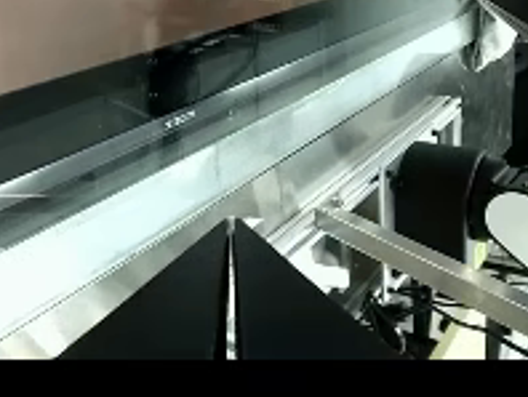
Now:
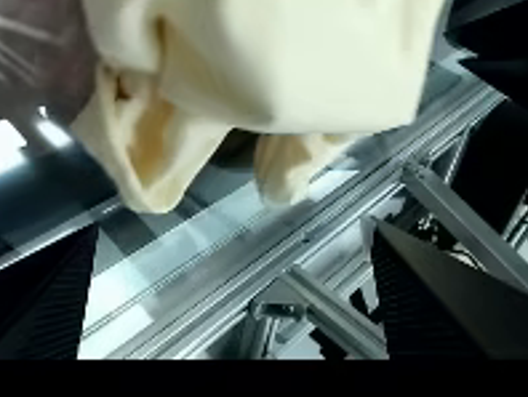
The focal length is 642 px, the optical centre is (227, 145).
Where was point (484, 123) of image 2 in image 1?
[400, 168]
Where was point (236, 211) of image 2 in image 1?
[92, 248]
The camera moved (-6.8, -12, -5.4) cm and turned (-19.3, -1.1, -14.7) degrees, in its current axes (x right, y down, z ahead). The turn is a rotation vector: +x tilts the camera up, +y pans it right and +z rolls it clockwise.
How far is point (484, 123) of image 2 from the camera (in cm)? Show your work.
In image 1: (400, 168)
Lens distortion: small
Corrected for the turn = (400, 168) rotated by (19.3, 1.1, 14.7) degrees = (436, -4)
Shift in y = -4 - 123 = -127 px
Pixels from centre = -4 - 145 = -149 px
Depth = (focal length · move down - pixels from centre · move ahead) / shift = (642 · (-12) - (-149) · (-5.4)) / (-127) = (-7704 - 804.6) / (-127) = -8508.6 / (-127) = 67.0 cm
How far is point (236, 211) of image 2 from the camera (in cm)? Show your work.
In image 1: (92, 248)
Lens distortion: small
Corrected for the turn = (92, 248) rotated by (19.3, 1.1, 14.7) degrees = (109, -5)
Shift in y = -5 - 211 = -216 px
Pixels from centre = -5 - 145 = -150 px
Depth = (focal length · move down - pixels from centre · move ahead) / shift = (642 · (-12) - (-150) · (-5.4)) / (-216) = (-7704 - 810) / (-216) = -8514 / (-216) = 39.4 cm
